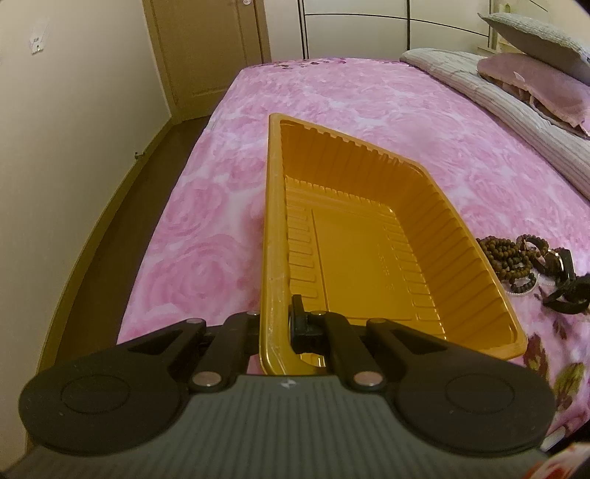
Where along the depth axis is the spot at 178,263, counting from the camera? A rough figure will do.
281mm

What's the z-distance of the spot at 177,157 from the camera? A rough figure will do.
1708mm

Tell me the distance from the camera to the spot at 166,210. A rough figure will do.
352mm

